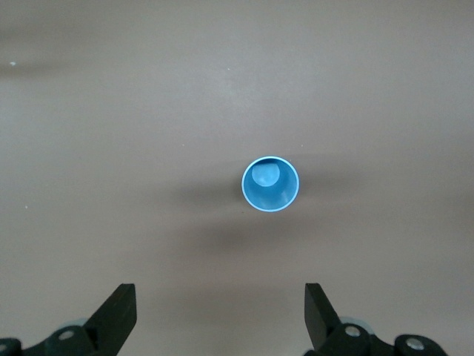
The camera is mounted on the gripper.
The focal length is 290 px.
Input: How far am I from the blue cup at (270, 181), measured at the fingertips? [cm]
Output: 34.2
